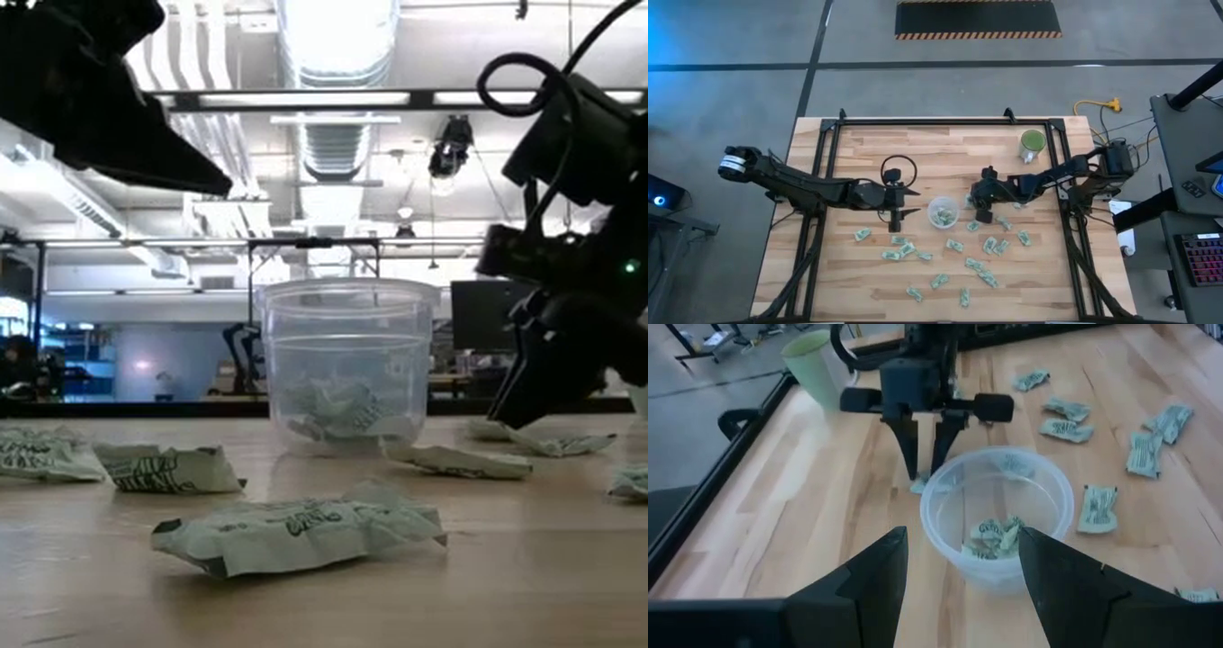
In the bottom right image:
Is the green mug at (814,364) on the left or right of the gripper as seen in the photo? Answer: Left!
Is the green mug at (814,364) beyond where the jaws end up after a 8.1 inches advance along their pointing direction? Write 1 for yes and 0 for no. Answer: 1
